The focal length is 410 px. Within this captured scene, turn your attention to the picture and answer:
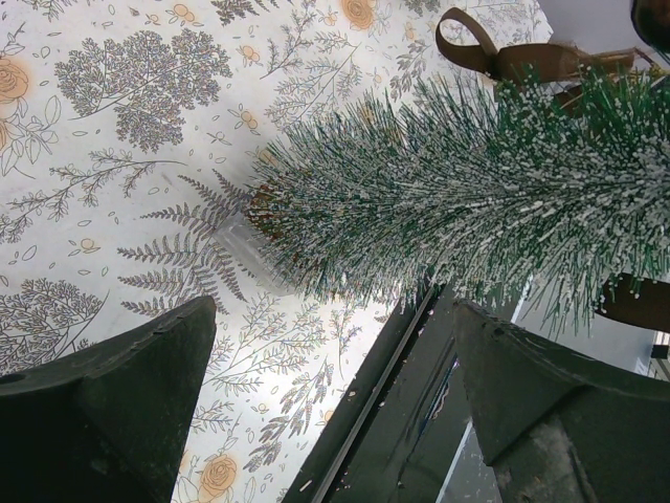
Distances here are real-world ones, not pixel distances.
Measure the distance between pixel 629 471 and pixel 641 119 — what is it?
0.381 ft

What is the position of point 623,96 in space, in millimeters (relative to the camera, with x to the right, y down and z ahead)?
(95, -53, 134)

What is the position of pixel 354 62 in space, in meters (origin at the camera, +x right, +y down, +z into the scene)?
(0.019, -0.202, 0.426)

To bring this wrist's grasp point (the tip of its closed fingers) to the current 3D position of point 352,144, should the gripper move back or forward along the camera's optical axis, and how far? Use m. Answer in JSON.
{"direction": "forward", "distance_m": 0.079}

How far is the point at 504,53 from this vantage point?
0.668ft

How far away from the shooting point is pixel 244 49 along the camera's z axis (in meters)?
0.36

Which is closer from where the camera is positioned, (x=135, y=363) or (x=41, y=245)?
(x=135, y=363)

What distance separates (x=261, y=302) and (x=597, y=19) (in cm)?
74.7

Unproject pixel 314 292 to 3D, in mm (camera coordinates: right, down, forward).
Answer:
(-20, 34, 368)

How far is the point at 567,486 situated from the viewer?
0.08 m

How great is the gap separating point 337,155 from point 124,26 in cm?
20.9

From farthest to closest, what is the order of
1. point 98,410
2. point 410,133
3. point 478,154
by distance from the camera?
point 410,133
point 478,154
point 98,410

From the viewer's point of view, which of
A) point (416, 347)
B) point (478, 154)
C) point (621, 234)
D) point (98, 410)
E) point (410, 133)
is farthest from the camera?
point (416, 347)

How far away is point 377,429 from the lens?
0.39 metres

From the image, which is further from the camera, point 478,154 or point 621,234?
point 478,154

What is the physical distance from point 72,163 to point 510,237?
27.9 cm

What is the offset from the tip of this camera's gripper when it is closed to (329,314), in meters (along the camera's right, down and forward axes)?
(-0.005, 0.036, 0.228)

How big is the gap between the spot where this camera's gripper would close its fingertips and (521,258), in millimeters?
79

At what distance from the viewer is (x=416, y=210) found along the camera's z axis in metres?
0.19

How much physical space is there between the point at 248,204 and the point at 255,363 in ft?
0.43

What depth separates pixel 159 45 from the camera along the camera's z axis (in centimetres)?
31.6

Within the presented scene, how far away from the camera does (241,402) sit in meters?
0.32

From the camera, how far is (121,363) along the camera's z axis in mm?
86

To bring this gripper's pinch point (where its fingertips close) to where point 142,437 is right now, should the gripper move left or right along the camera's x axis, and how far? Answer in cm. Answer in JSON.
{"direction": "left", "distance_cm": 4.4}

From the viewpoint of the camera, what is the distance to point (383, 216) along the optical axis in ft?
0.69

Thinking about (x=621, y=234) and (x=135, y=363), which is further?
(x=621, y=234)

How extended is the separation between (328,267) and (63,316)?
176mm
